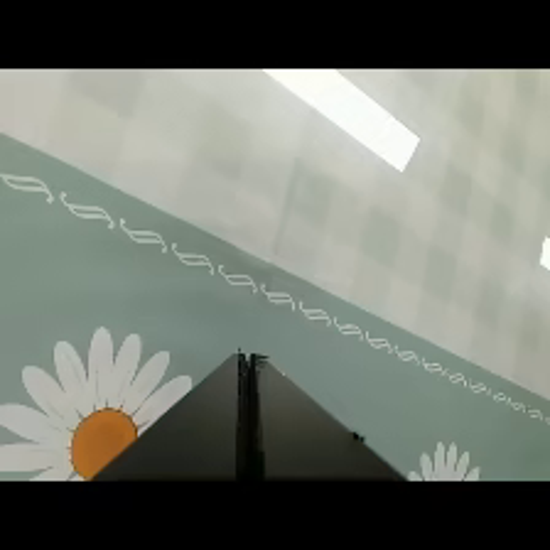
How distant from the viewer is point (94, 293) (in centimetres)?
31.0

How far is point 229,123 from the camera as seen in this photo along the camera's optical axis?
1.205 feet

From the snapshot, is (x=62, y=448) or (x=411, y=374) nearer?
(x=62, y=448)

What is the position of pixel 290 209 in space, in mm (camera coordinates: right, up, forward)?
(23, 50, 396)

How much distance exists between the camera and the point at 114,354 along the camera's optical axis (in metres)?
0.31

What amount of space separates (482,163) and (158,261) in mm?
348

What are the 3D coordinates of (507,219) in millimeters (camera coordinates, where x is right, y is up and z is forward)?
(241, 62, 566)

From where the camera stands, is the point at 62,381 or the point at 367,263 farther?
the point at 367,263

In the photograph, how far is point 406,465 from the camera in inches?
18.11

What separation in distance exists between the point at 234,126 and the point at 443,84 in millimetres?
233

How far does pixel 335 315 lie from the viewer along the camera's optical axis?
1.374 ft

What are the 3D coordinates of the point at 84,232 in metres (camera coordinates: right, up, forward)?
(-0.090, 0.028, 0.308)

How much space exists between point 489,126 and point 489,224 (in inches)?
3.62

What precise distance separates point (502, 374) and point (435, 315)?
11.8 centimetres

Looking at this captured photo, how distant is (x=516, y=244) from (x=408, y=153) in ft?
0.59

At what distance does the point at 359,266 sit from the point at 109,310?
0.651ft

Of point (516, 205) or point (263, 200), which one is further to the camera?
point (516, 205)

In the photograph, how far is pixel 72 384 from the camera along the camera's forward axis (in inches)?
11.79

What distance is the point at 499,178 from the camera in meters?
0.56

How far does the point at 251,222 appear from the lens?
376mm

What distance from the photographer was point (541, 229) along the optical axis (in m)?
0.61
